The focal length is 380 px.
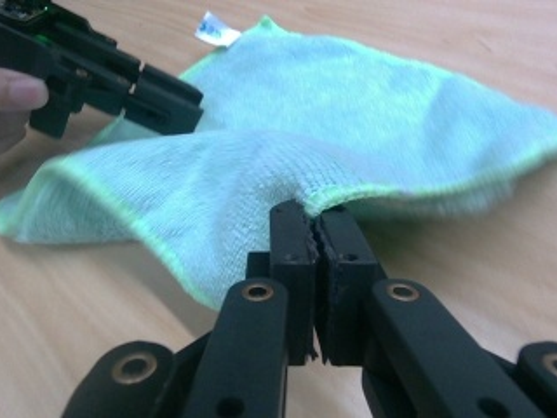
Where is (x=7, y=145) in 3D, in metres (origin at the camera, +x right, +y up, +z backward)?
(-0.164, 0.038, -0.225)

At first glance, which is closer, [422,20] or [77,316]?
[77,316]

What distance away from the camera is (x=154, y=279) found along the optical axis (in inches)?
7.19

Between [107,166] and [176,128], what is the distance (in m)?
0.054

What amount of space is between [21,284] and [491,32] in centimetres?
32.9

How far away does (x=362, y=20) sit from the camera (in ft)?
0.976

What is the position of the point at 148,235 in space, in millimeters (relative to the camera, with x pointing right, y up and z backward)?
(-58, -12, -167)

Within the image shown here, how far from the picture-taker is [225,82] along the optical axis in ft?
0.872

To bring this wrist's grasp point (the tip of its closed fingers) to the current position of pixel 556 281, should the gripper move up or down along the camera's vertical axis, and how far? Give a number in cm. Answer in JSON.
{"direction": "down", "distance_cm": 2.0}

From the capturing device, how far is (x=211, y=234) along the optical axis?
0.153m

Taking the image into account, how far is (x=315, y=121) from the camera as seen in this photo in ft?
0.747

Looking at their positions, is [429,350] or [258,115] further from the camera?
[258,115]

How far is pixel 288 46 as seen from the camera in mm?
270

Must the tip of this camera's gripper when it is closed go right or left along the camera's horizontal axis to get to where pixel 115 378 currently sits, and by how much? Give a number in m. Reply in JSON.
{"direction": "left", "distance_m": 0.030}

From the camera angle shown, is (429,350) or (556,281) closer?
(429,350)

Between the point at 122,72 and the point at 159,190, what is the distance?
0.299 feet

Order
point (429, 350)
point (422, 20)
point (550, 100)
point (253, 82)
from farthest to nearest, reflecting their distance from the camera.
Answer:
point (422, 20)
point (253, 82)
point (550, 100)
point (429, 350)

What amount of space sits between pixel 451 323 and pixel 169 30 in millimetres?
360

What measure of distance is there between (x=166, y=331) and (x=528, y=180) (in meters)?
0.183

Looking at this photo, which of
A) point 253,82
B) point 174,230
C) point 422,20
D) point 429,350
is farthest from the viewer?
point 422,20

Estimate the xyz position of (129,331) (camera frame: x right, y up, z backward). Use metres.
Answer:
(-0.067, -0.055, -0.168)

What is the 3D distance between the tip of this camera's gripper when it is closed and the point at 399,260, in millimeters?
73

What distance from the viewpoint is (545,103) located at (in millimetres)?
210

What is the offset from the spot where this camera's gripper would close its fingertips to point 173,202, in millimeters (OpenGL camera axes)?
(-56, 11, -59)

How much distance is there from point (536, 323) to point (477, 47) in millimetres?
188

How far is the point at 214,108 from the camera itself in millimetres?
252

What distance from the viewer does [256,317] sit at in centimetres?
6.3
